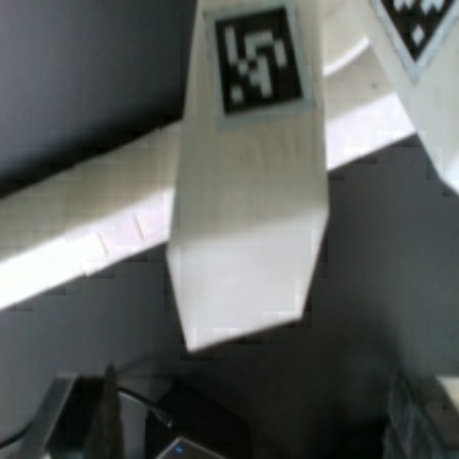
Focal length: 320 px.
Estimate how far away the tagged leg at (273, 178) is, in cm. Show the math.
Physical size ≈ 3.4 cm
Endpoints: (179, 167), (327, 185)
Size in pixels = √((327 - 179)² + (185 - 167)²) = 149 px
Distance from the camera = focal length · physical size / size in pixels = 320 · 3.4 / 149 = 7.3 cm
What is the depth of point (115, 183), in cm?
17.5
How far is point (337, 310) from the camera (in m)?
0.303
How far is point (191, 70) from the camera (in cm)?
8.6
